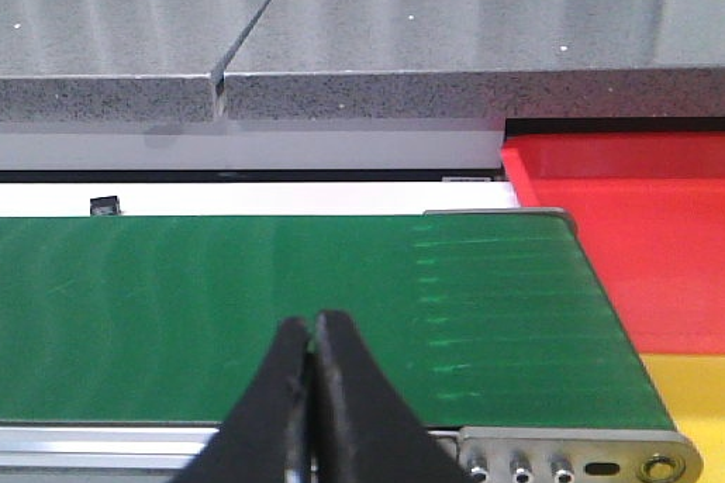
1. how far left-right is the yellow tray at column 714, row 393 relative to the hand
right 18.3 centimetres
